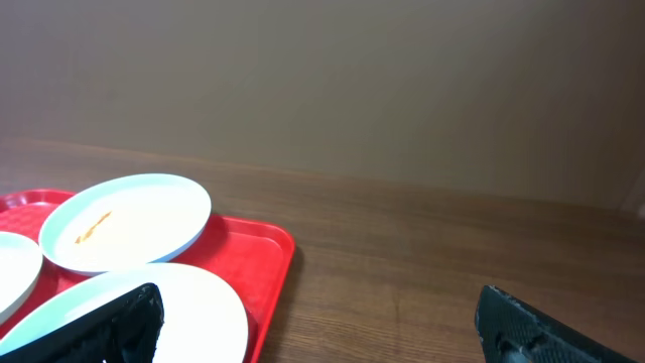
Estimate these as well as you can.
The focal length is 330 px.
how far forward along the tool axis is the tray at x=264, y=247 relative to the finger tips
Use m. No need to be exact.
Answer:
about 0.26 m
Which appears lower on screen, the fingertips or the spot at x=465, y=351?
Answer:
the spot at x=465, y=351
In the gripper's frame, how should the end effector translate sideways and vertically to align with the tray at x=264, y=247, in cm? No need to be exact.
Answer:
7 cm left, then 17 cm down
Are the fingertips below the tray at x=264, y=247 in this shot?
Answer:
yes
